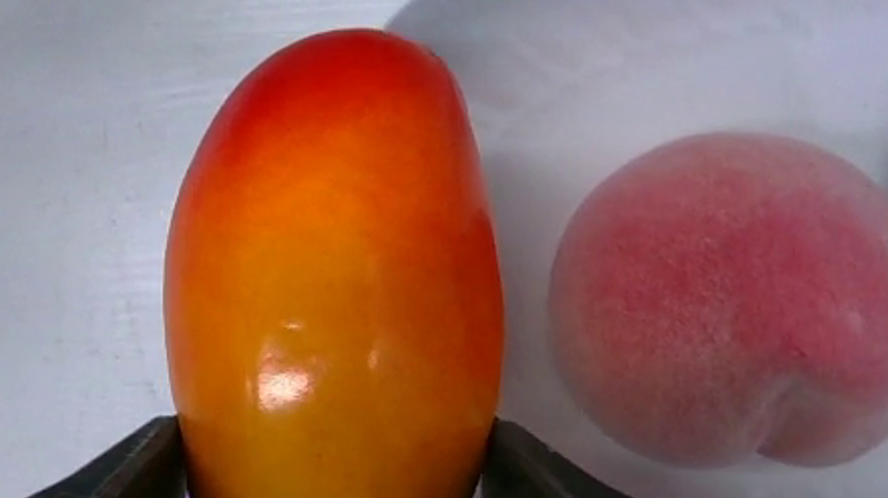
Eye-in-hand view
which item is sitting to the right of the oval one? the pinkish-red peach
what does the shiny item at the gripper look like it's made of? It looks like smooth, glossy plastic.
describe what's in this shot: A glossy orange-red oval fruit sits between dark gripper fingers, with a pinkish-red peach beside it on a whitish surface.
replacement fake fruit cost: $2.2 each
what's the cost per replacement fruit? Each replacement costs $2.2.
Along the approach axis, how far is the spot seen at (742, 11) ahead of the jaws? In centimetres, please. 10.3 cm
